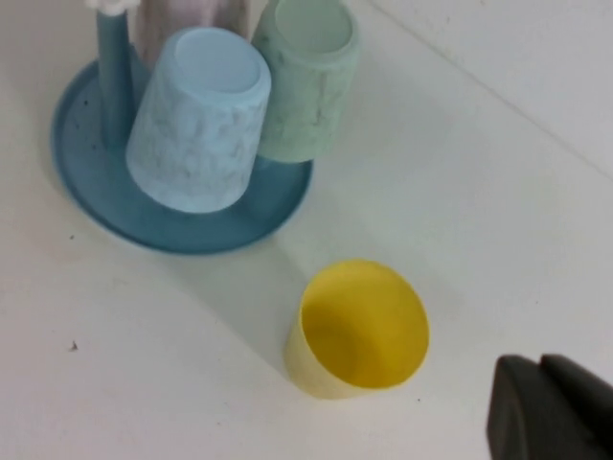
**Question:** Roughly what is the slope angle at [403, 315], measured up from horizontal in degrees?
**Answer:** 80°

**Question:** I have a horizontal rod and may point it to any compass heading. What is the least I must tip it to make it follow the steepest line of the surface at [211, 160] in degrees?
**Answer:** 79°

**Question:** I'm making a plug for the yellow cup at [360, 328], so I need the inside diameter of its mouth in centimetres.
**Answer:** 7.2 centimeters

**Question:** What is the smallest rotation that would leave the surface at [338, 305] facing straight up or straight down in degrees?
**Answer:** 82°

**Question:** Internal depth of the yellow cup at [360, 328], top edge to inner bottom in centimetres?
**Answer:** 8.4 centimeters

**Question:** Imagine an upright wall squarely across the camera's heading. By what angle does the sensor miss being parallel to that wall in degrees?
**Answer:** 58°

